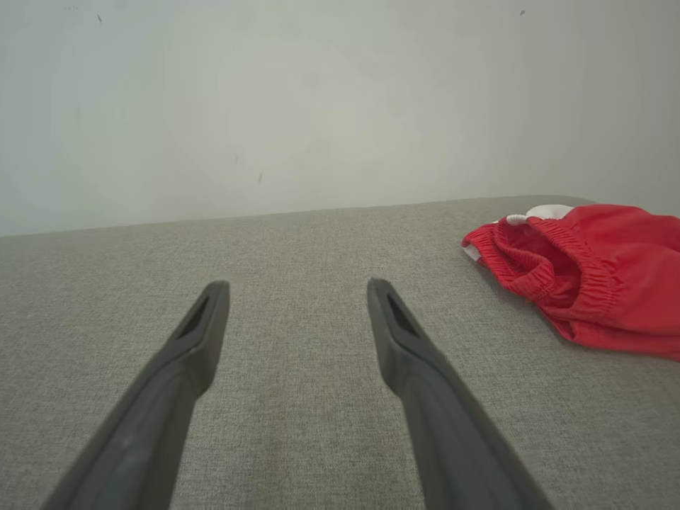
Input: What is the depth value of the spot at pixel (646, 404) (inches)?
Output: 7.2
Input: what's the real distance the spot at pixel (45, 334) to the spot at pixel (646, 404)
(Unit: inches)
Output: 15.2
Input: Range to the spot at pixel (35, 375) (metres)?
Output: 0.202
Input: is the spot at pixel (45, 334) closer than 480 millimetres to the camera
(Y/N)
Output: Y
